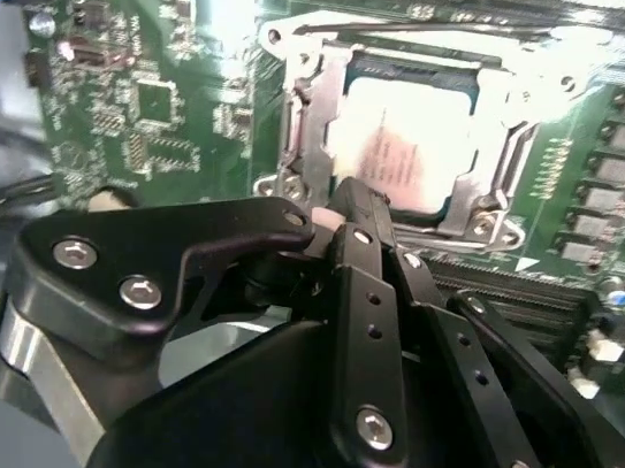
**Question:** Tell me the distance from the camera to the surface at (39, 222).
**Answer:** 7.5 centimeters.

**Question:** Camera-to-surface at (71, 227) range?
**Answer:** 7.7 centimeters.

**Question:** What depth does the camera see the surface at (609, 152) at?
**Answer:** 14.4 centimeters.

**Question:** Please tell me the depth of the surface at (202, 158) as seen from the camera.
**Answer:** 18.0 centimeters.

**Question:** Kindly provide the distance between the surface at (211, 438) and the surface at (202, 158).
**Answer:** 13.6 centimeters.

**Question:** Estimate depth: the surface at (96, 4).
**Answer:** 16.0 centimeters.

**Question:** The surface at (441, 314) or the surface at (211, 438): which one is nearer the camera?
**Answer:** The surface at (211, 438).

